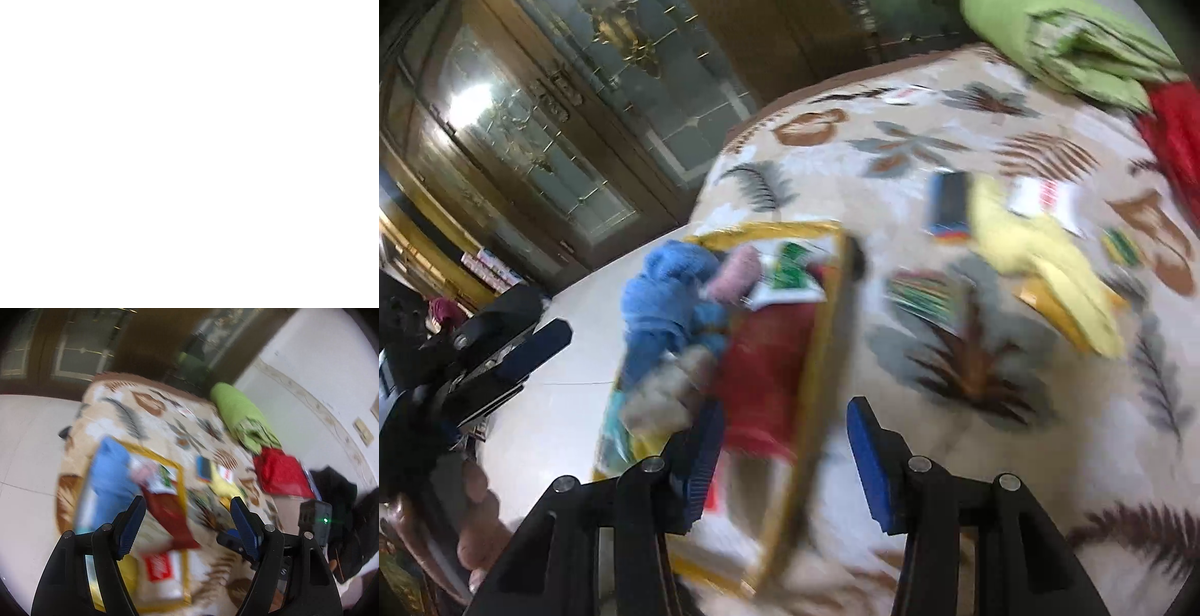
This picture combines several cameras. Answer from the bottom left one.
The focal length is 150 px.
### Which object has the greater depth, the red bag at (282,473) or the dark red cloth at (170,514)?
red bag

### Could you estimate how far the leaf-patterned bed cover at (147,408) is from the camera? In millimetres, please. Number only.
445

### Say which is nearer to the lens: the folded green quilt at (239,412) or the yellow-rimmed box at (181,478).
yellow-rimmed box

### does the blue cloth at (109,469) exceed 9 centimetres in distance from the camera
yes

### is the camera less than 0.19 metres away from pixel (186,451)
no

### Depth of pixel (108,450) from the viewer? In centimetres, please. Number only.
18.9

